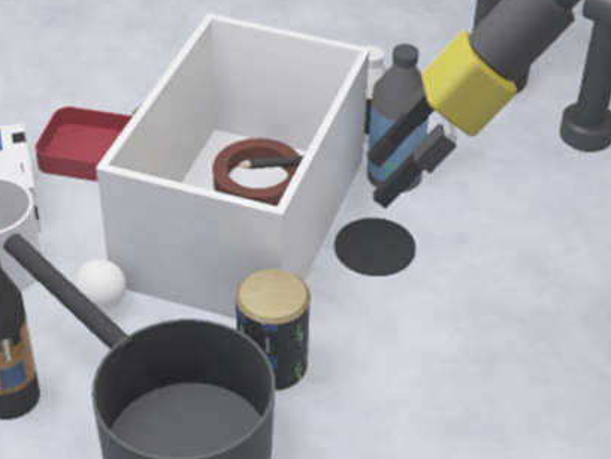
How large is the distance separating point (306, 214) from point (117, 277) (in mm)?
212

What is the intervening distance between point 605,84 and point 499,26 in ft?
1.687

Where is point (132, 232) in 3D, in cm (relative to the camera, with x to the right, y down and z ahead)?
(-18.2, 0.3, 133.7)

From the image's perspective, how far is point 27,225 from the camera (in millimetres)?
1354

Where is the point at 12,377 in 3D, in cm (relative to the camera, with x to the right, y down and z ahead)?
(-28.2, 14.2, 123.0)

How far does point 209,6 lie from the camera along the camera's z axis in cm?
181.5

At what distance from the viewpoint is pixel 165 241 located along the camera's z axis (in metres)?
1.329

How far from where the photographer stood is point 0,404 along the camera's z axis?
1.252 m

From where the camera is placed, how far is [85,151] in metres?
1.569

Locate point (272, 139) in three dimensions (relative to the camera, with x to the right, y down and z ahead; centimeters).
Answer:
(-4.0, -11.0, 155.6)

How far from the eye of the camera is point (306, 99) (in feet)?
5.002

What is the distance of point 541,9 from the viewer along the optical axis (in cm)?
104.5

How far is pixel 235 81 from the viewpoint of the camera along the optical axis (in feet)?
5.064

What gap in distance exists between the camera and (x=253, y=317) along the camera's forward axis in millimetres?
1231
